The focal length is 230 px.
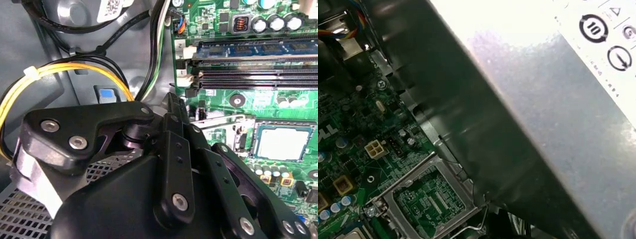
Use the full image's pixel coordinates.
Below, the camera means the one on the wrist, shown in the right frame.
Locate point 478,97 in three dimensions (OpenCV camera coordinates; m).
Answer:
(0.000, -0.005, 0.053)

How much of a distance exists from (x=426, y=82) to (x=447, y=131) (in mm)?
45

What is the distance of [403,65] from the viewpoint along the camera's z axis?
129 millimetres

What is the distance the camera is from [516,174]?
63 mm

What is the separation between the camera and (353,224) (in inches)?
6.13

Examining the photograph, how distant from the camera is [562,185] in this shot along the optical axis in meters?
0.041

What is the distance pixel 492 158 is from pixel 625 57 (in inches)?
1.86

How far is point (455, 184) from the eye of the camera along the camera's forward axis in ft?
0.573

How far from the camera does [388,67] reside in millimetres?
197

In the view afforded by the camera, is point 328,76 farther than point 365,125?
No

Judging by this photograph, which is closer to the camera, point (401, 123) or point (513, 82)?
point (513, 82)

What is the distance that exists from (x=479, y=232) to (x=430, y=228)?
35mm

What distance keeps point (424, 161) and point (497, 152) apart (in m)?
0.119

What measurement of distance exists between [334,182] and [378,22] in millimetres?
109

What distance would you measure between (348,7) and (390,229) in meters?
0.147

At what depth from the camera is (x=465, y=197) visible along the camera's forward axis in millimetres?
173

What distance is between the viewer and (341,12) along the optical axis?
5.93 inches

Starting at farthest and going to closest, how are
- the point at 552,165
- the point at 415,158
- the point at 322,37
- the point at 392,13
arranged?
1. the point at 415,158
2. the point at 322,37
3. the point at 392,13
4. the point at 552,165

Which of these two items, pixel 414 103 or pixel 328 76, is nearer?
pixel 328 76

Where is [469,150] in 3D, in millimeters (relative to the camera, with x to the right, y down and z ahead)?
(-3, 15, 108)

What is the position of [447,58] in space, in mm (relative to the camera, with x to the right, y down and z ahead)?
(-7, -14, 56)

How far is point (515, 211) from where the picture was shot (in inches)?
3.89

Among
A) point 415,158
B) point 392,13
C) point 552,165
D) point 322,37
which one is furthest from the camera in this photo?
point 415,158
